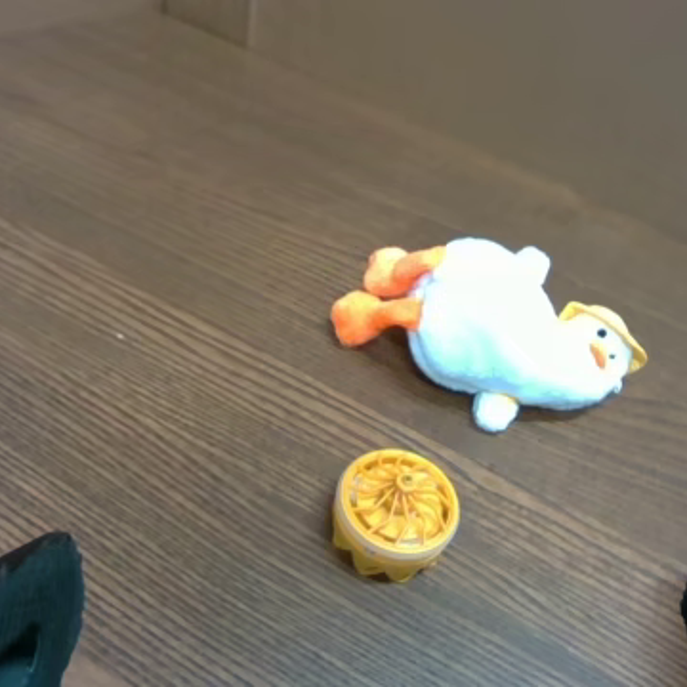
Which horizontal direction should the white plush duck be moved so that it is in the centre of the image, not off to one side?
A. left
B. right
A.
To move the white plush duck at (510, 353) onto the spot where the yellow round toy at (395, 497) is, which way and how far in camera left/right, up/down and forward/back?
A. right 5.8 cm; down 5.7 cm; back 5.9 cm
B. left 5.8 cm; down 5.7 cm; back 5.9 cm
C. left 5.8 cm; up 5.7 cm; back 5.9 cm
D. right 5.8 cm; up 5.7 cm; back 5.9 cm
B.
